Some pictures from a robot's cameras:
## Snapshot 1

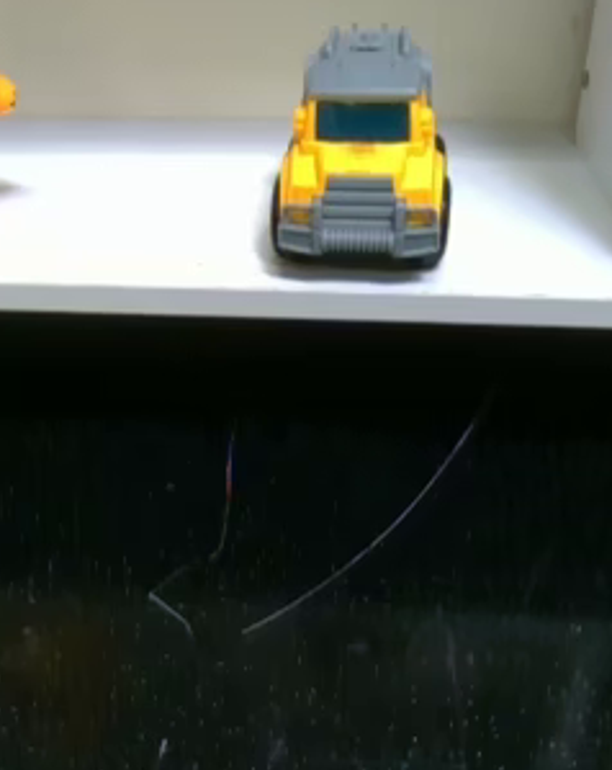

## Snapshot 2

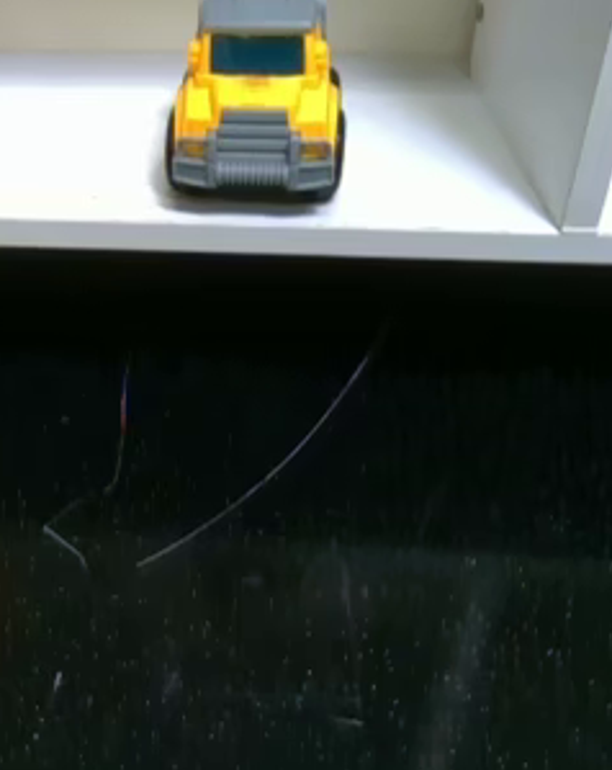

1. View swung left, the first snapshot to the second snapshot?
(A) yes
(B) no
(B)
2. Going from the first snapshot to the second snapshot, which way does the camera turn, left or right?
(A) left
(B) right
(B)
